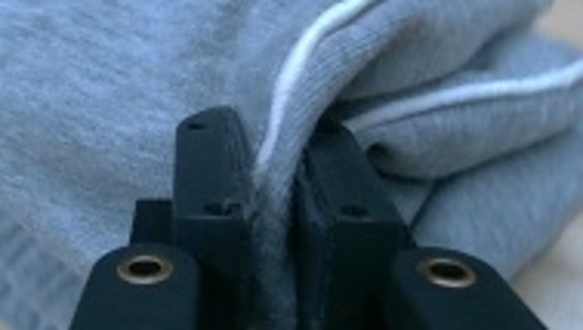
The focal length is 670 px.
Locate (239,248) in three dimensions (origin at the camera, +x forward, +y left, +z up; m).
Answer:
(0.077, 0.006, -0.010)

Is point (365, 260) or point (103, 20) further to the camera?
point (103, 20)

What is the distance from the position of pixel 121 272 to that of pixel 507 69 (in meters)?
0.089

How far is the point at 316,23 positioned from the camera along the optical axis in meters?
0.098

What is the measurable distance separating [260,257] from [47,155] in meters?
0.039

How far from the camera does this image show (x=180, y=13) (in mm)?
109

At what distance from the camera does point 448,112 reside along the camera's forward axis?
4.56 inches

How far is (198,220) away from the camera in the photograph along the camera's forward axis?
7.6cm

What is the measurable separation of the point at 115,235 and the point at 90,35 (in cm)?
3.4

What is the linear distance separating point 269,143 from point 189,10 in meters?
0.030

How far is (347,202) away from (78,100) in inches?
1.88

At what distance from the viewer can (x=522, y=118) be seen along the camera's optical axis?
12.8 centimetres

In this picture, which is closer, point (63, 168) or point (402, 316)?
point (402, 316)

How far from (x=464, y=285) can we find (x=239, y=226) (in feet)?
0.081

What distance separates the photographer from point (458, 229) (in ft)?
0.434

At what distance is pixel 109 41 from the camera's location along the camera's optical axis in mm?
107

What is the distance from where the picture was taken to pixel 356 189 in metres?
0.083

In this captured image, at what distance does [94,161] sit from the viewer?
0.101 meters

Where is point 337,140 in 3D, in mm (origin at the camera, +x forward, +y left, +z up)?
(97, -6, 4)

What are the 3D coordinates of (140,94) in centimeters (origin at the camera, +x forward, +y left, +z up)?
(10.3, 2.4, 1.1)

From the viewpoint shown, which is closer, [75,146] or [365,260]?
[365,260]
